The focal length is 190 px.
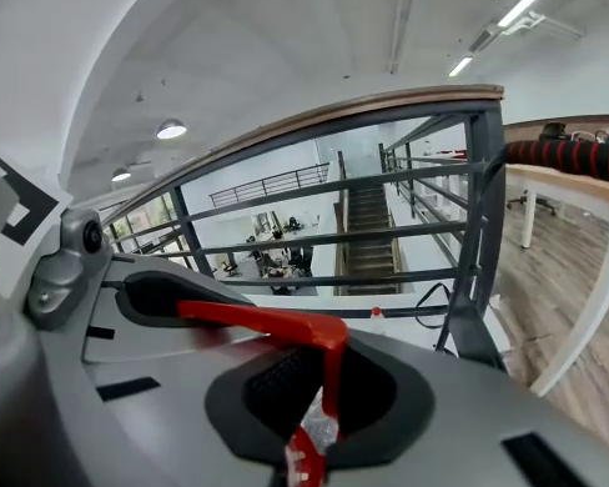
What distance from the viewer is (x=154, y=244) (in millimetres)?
5902

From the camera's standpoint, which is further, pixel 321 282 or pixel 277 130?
pixel 321 282

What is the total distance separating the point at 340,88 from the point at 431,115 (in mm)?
5918

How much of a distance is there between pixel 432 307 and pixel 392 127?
6.707 m

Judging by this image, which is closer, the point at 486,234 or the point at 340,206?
the point at 486,234

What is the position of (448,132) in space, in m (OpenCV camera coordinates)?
(4.105, -3.182, 3.943)

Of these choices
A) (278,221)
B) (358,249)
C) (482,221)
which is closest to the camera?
(482,221)

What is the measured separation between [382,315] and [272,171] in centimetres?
718.4

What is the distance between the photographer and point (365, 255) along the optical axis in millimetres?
4690

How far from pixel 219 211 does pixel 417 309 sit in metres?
0.914

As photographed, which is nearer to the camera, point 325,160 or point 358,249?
point 358,249

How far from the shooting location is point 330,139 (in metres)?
6.235

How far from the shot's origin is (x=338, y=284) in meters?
0.708

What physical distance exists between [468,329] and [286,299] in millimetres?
1057

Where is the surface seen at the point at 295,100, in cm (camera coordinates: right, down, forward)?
(-38.6, -448.6, 499.5)

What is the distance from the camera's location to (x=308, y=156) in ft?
21.100

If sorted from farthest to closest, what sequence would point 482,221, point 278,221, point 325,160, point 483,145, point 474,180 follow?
point 278,221 → point 325,160 → point 474,180 → point 482,221 → point 483,145

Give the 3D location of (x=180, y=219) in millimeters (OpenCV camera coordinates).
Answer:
(-635, -117, 870)

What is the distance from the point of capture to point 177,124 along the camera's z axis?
2.459m

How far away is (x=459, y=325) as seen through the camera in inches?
13.41

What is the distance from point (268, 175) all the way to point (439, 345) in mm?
7471

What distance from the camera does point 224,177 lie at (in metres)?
7.471

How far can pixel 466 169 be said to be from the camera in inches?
15.63
